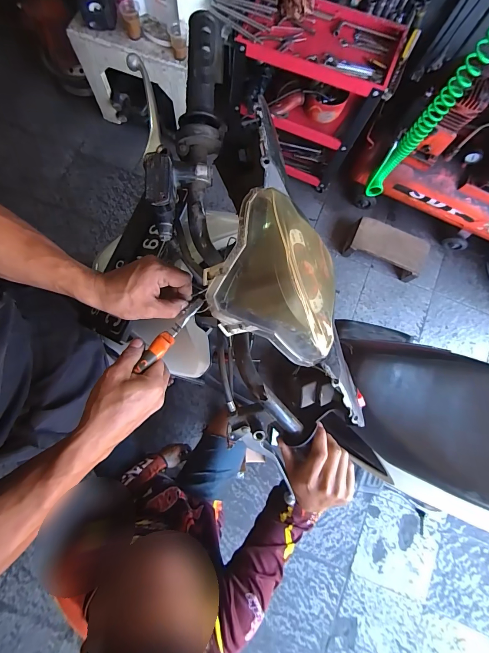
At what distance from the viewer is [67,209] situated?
4.332ft

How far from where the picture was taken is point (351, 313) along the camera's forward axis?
140.5 cm

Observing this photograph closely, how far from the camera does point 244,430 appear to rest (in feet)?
1.45

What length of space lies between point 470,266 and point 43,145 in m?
2.02

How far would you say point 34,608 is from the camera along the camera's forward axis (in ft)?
3.60

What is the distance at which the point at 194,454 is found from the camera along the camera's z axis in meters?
1.01

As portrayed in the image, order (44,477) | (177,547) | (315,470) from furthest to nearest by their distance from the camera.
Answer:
(177,547) > (315,470) > (44,477)

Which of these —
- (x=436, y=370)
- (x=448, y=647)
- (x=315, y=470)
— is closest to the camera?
(x=315, y=470)

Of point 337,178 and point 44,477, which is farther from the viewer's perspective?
point 337,178

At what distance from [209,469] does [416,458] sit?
0.55 meters

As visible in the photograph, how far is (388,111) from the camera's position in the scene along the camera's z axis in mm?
1131

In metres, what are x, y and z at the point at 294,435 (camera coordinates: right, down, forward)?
(0.061, 0.143, 0.440)

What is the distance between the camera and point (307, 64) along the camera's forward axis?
0.94 metres

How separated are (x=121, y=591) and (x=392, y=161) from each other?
1411 mm

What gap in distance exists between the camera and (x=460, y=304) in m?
1.46

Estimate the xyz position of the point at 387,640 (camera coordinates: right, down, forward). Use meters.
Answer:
(0.486, 1.097, 1.240)

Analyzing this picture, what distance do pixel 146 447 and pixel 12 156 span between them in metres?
1.43

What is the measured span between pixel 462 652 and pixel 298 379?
151.5 centimetres

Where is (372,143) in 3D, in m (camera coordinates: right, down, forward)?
(0.465, -0.693, 1.202)

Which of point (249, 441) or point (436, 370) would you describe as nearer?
point (249, 441)

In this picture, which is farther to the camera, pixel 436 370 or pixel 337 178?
pixel 337 178

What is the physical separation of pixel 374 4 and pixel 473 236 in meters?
0.92

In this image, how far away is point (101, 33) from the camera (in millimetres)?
999
